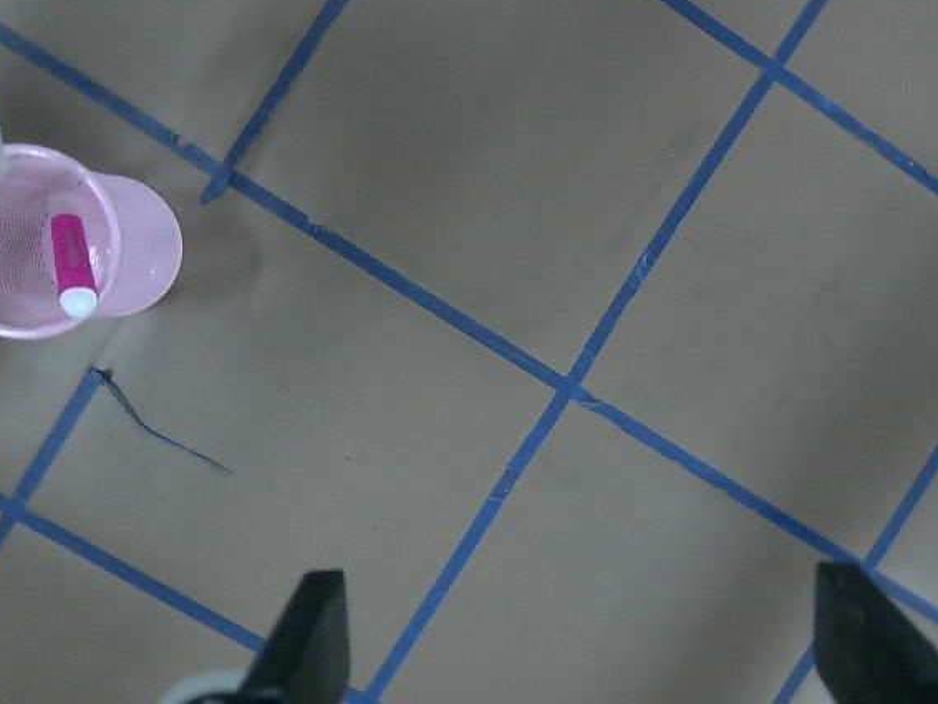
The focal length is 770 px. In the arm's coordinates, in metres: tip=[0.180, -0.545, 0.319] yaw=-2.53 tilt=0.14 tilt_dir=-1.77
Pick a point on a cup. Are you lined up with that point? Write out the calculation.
Cup: pixel (133, 249)
Going straight down, the gripper lands at: (487, 392)
Error right in the image ≈ -0.180 m
Error up in the image ≈ 0.088 m
Image right, in the arm's axes = (cos(yaw), sin(yaw)) = (cos(-2.53), sin(-2.53)) = (-0.819, -0.574)
Image up, in the arm's axes = (-sin(yaw), cos(yaw)) = (0.574, -0.819)
Move = error right × image right + error up × image up = -0.180 × (-0.819, -0.574) + 0.088 × (0.574, -0.819) = (0.198, 0.031) m
Target = tip + move = (0.180, -0.545) + (0.198, 0.031) = (0.378, -0.514) m
Distance to move = √(0.198² + 0.031²) = 0.200 m
Lined up (within 0.02 m)? 0.200 ≥ 0.02, so no
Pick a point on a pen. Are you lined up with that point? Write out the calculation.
Pen: pixel (67, 255)
Going straight down, the gripper lands at: (487, 392)
Error right in the image ≈ -0.206 m
Error up in the image ≈ 0.084 m
Image right, in the arm's axes = (cos(yaw), sin(yaw)) = (cos(-2.53), sin(-2.53)) = (-0.819, -0.574)
Image up, in the arm's axes = (-sin(yaw), cos(yaw)) = (0.574, -0.819)
Move = error right × image right + error up × image up = -0.206 × (-0.819, -0.574) + 0.084 × (0.574, -0.819) = (0.217, 0.049) m
Target = tip + move = (0.180, -0.545) + (0.217, 0.049) = (0.397, -0.496) m
Distance to move = √(0.217² + 0.049²) = 0.222 m
Lined up (within 0.02 m)? 0.222 ≥ 0.02, so no
